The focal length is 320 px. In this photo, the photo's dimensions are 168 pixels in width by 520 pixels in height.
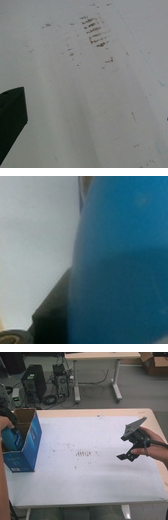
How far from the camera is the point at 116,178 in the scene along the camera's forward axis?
0.085 metres

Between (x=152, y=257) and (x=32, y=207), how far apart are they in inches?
10.00

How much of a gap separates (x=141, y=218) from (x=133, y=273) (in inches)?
0.54

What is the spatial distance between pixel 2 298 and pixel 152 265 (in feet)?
0.974

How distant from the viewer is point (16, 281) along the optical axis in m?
0.340

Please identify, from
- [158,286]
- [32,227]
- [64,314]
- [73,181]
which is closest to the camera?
[158,286]

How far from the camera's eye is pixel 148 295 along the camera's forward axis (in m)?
0.072

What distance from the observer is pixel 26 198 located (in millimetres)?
313

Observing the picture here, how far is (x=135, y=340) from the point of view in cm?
7.2

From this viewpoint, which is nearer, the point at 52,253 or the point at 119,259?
the point at 119,259

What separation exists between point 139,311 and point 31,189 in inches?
10.09

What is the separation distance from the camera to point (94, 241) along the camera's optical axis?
8.4cm

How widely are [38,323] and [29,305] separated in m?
0.254

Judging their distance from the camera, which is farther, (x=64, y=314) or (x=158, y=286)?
(x=64, y=314)

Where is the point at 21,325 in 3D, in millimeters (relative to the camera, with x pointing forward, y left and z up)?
(353, 65, -70)

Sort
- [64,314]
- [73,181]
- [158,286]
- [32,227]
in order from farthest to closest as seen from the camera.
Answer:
[32,227] → [73,181] → [64,314] → [158,286]

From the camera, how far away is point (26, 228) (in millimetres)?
322

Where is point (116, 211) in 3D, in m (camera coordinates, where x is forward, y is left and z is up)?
(0.081, -0.009, 0.012)

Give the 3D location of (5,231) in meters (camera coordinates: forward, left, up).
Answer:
(0.328, 0.073, 0.027)

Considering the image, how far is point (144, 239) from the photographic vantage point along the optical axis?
7.5cm

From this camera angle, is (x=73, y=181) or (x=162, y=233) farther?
(x=73, y=181)

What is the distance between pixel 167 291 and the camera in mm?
70
